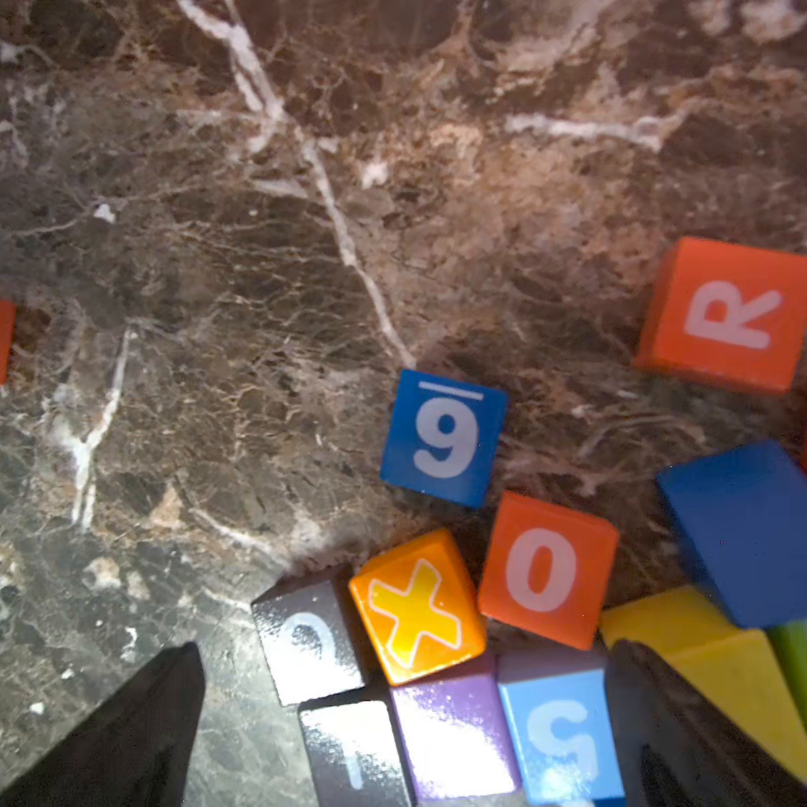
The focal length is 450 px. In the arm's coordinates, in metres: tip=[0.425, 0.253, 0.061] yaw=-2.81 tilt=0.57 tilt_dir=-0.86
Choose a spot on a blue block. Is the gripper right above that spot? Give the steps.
Blue block: at (772, 556)
Going straight down, the gripper lands at: (419, 627)
Error right in the picture: about 0.079 m
Error up in the picture: about 0.023 m
Picture right, in the arm's axes = (cos(yaw), sin(yaw)) = (cos(-2.81), sin(-2.81)) = (-0.946, -0.326)
Picture up, in the arm's axes = (-sin(yaw), cos(yaw)) = (0.326, -0.946)
Move = error right * picture right + error up * picture up = 0.079 * (-0.946, -0.326) + 0.023 * (0.326, -0.946) = (-0.067, -0.048) m
Goal = tip + move = (0.425, 0.253) + (-0.067, -0.048) = (0.358, 0.205) m
Distance to move = sqrt((-0.067)^2 + (-0.048)^2) = 0.082 m
Lined up (within 0.02 m)? 0.082 >= 0.02, so no
